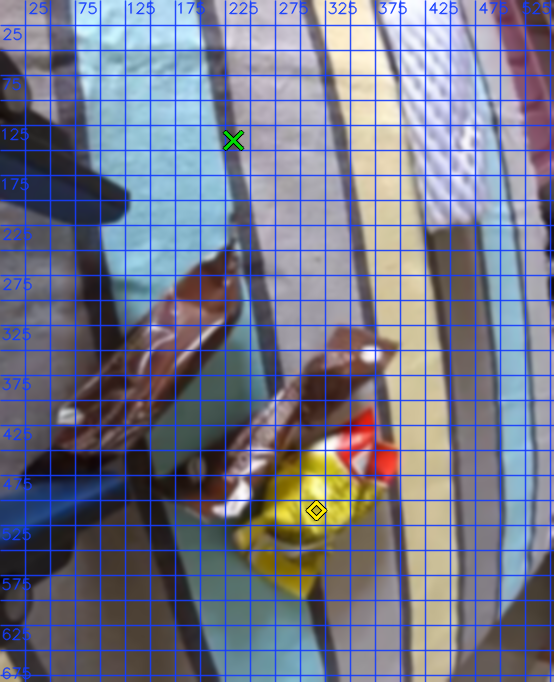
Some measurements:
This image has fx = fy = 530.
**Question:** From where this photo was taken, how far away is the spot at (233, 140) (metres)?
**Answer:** It's about 0.157 m away.

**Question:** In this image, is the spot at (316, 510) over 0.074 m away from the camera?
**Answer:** yep

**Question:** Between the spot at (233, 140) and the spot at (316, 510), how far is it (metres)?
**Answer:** Around 0.119 m.

